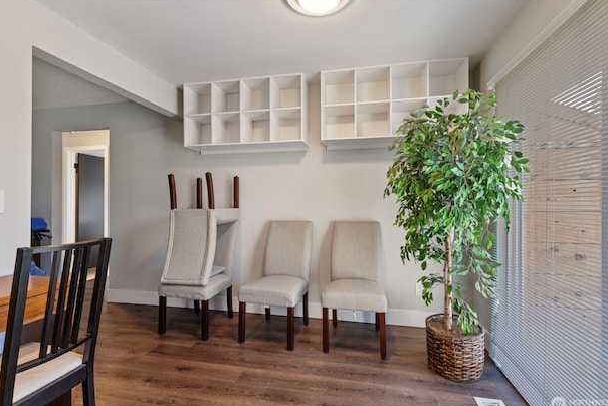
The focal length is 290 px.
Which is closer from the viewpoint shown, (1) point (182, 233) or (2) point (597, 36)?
(2) point (597, 36)

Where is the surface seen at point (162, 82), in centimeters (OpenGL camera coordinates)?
(-136, 115, -280)

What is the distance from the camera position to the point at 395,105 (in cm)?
253

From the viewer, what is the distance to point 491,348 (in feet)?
6.94

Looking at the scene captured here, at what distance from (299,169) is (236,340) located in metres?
1.66

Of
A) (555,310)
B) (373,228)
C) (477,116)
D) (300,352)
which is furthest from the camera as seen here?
(373,228)

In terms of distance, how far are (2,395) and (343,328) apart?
7.35ft

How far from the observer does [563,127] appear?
1.40 meters

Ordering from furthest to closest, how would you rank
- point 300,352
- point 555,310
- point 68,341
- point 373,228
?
point 373,228 > point 300,352 > point 555,310 > point 68,341

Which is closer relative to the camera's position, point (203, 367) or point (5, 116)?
point (5, 116)

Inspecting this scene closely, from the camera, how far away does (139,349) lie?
88.8 inches

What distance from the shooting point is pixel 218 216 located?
8.56 feet

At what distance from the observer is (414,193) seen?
6.03ft

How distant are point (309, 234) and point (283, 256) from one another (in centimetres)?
32

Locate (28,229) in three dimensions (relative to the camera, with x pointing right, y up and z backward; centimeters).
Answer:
(-160, -16, -168)

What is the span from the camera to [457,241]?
1.74m

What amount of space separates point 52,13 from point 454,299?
10.4 ft

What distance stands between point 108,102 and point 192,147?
56.5 inches

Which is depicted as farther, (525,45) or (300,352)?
(300,352)

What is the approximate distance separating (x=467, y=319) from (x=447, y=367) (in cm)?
34

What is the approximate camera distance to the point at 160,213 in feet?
10.7

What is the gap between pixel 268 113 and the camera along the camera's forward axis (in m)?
2.76

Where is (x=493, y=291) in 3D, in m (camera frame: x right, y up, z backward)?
(1.21, -0.57, -1.83)
